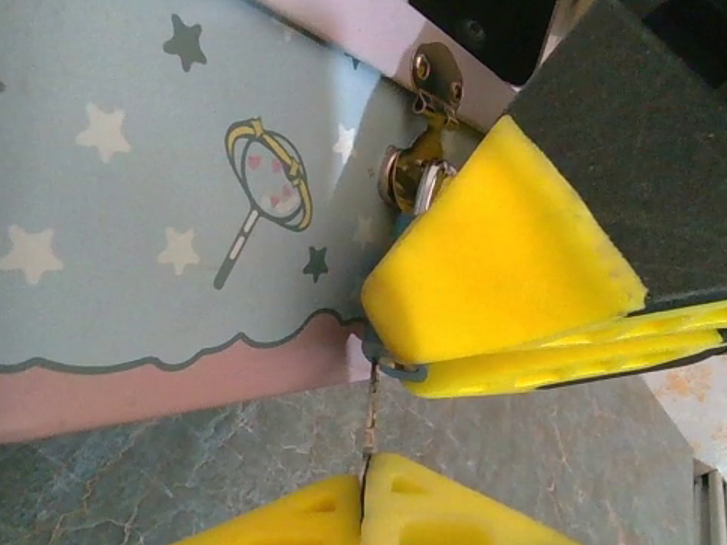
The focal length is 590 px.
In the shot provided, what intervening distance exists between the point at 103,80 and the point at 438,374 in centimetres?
6.9

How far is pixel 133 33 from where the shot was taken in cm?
6.3

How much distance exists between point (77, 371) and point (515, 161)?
0.221ft

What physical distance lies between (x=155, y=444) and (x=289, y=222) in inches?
4.89

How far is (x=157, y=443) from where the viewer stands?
7.34 inches

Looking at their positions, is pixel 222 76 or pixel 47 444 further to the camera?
pixel 47 444

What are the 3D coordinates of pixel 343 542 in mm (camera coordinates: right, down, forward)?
(-2, 33, 71)

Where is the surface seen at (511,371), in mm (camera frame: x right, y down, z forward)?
(25, 17, 102)

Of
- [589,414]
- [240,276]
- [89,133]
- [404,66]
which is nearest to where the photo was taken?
[89,133]

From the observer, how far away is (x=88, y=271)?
65 millimetres

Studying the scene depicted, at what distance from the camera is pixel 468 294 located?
3.62 inches

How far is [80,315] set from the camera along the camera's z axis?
6.5cm

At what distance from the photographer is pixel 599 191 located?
0.286ft

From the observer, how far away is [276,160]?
8.9cm

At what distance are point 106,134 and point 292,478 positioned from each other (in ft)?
0.59

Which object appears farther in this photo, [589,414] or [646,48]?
[589,414]

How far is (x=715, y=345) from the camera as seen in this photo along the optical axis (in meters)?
0.11

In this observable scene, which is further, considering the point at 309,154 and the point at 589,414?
the point at 589,414

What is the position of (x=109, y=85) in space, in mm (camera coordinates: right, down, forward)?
(-27, -20, 62)

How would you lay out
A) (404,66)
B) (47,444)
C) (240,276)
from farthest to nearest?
(47,444), (404,66), (240,276)

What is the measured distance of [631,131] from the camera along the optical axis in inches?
3.52

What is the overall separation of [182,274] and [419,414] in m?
0.25

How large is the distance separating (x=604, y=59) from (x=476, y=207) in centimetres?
3.1
